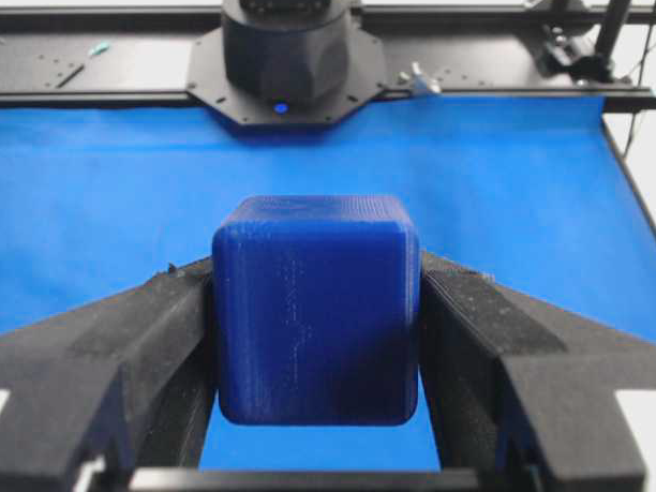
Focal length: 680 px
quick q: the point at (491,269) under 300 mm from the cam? nope
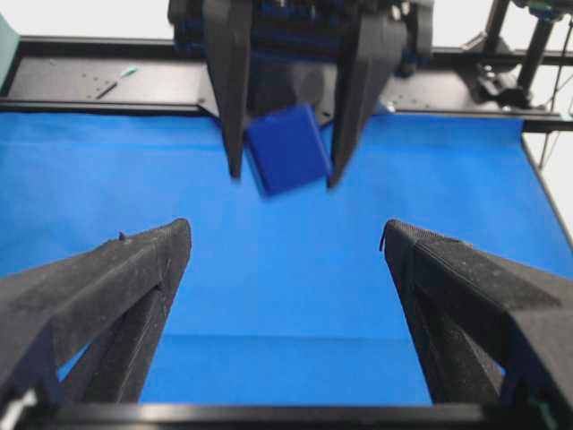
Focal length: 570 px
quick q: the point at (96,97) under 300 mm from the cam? nope
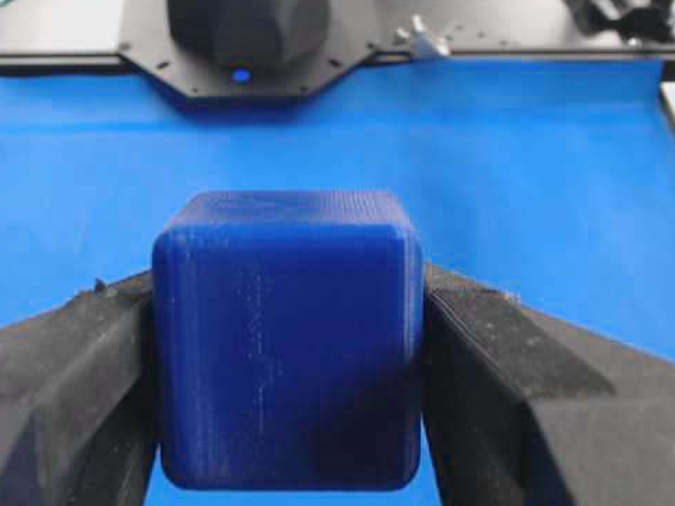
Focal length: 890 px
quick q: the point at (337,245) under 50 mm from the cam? nope
